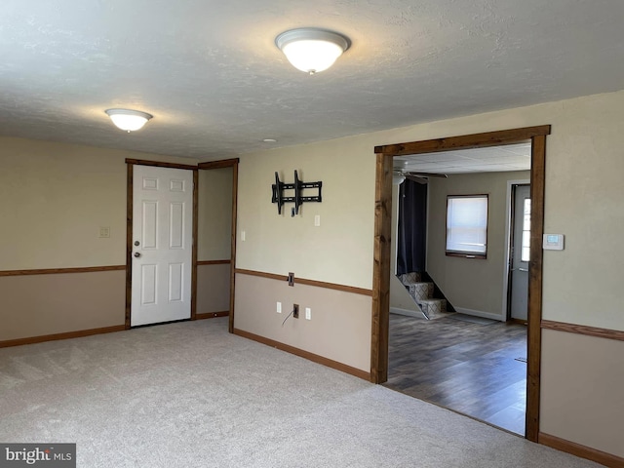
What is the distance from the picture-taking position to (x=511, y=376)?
429cm

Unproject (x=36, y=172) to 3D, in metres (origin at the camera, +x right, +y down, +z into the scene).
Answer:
(-3.01, -0.68, 4.96)

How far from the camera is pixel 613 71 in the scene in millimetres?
2334

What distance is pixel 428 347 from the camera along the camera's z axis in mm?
5277

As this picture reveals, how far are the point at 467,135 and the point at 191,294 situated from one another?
4.37 m

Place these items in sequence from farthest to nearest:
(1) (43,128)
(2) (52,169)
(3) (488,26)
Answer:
1. (2) (52,169)
2. (1) (43,128)
3. (3) (488,26)

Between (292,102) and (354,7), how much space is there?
1.43 meters

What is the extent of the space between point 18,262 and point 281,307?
287 centimetres

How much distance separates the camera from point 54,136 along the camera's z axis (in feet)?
15.5

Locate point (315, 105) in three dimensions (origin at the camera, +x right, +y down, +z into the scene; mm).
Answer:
(24, -897, 3182)

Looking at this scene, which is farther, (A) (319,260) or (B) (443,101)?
(A) (319,260)

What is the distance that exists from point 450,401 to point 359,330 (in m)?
0.97

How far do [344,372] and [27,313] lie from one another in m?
3.50

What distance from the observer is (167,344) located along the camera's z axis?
5055 mm

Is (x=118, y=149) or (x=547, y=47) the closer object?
(x=547, y=47)

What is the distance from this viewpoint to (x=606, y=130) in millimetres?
2711

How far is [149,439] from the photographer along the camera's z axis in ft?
9.43

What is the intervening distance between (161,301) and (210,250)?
38.6 inches

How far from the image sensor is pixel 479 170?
673 cm

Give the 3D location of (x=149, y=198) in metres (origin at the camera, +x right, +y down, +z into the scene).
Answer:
(-2.09, -0.46, 5.86)

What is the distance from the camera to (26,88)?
9.50 ft

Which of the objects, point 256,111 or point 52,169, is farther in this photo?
point 52,169

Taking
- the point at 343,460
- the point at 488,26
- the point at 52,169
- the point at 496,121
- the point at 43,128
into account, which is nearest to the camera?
the point at 488,26
